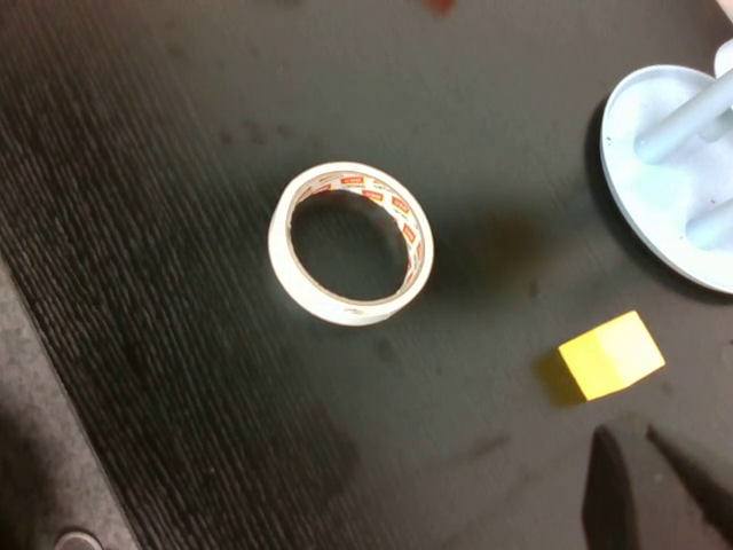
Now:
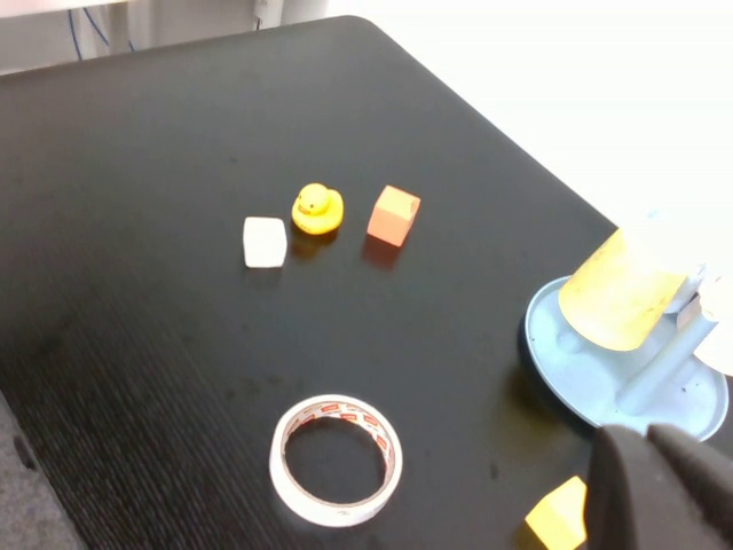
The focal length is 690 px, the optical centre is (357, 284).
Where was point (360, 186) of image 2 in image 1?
out of view
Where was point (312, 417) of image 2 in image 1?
[327, 188]
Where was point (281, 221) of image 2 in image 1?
out of view
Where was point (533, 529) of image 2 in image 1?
[566, 362]
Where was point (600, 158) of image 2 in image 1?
out of view
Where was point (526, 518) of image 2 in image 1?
[560, 347]
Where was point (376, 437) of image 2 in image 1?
[402, 226]
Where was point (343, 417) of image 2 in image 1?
[365, 194]
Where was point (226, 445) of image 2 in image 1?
[216, 202]
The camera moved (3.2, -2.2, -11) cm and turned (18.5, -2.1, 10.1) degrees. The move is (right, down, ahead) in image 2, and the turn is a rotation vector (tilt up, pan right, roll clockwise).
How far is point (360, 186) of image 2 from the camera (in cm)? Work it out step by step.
In image 1: out of view, so can't triangulate
Estimated depth ≈ 67.6 cm
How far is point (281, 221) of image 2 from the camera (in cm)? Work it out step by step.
In image 1: out of view, so can't triangulate
Estimated depth ≈ 60.8 cm
